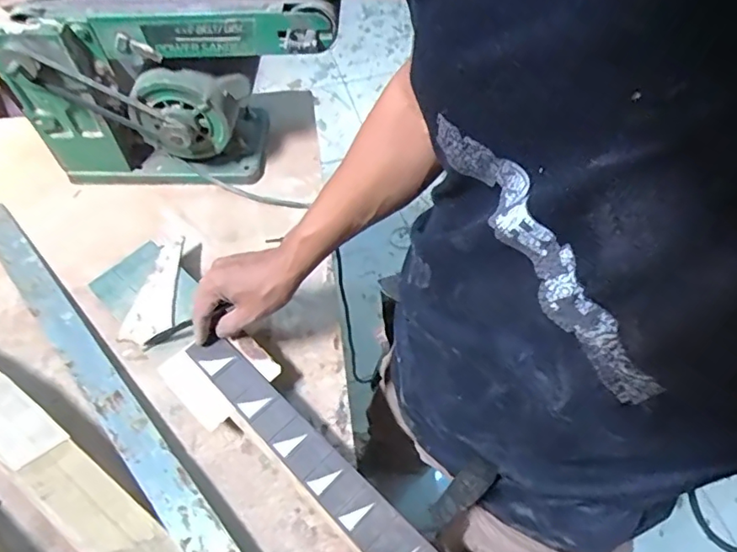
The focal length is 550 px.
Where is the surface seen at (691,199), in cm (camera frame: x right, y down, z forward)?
(10.6, -2.5, 17.7)

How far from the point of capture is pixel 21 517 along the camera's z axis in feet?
1.986

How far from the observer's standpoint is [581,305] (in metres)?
0.236

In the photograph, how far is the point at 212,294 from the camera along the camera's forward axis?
0.584 m

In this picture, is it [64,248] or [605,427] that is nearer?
[605,427]

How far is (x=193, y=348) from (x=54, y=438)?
163 mm

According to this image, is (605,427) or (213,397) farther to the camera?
(213,397)

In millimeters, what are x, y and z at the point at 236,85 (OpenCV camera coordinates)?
(-183, -264, 771)

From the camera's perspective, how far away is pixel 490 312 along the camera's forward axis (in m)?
0.317

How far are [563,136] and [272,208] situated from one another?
2.155ft

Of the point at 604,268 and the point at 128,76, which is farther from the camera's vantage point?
the point at 128,76

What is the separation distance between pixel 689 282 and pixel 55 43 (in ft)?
2.410

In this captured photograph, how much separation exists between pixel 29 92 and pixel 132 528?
53.4cm

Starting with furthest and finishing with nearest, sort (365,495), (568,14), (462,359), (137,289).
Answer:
(137,289) → (365,495) → (462,359) → (568,14)

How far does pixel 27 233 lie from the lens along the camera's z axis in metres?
0.793

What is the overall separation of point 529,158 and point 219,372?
1.570 feet

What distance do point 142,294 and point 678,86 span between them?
0.656 metres

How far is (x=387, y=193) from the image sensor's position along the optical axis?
1.719 feet

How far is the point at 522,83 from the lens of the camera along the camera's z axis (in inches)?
8.71

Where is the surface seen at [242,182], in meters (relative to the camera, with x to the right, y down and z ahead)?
(-0.193, -0.145, 0.857)

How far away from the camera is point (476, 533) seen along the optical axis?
0.567 metres

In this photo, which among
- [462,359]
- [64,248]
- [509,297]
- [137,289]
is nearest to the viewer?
[509,297]

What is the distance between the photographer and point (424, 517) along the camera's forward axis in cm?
119.4
